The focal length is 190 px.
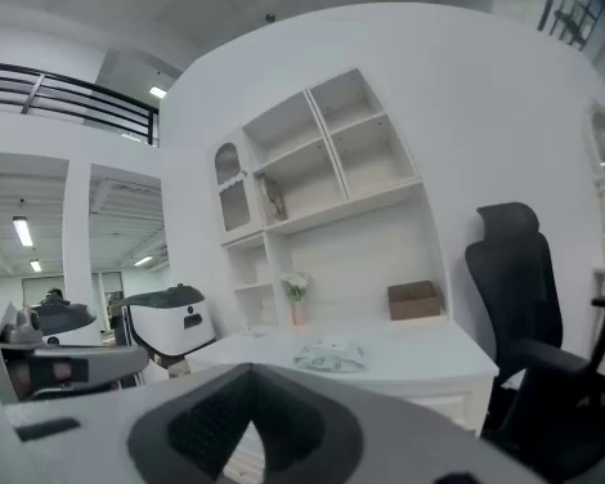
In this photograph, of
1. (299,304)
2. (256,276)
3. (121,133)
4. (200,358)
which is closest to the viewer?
(200,358)

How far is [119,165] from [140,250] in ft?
9.224

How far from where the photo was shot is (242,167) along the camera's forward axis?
95.7cm

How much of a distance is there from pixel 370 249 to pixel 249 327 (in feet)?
2.333

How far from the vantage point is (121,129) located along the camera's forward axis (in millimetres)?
1516

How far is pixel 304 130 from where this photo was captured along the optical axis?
1082mm

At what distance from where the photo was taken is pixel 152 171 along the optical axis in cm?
160.3

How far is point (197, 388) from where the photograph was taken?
63mm

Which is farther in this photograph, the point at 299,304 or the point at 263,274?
the point at 263,274

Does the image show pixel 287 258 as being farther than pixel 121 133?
No

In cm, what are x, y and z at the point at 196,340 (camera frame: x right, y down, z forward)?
(-62.9, 59.4, 95.6)

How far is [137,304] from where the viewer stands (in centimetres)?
81.6

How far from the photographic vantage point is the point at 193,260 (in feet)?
4.601

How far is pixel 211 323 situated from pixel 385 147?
149.2 centimetres

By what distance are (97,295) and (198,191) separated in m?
4.006

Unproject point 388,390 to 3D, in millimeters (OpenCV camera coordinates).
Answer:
(205, 312, 348)

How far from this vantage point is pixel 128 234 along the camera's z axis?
2856mm

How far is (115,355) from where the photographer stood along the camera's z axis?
0.099 metres

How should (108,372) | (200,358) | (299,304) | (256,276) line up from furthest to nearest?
1. (256,276)
2. (299,304)
3. (200,358)
4. (108,372)

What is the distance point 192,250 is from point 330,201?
1135 mm

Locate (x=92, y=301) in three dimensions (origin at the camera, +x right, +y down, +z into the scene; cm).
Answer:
(-147.3, 37.9, 82.7)

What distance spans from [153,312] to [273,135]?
48.94 inches
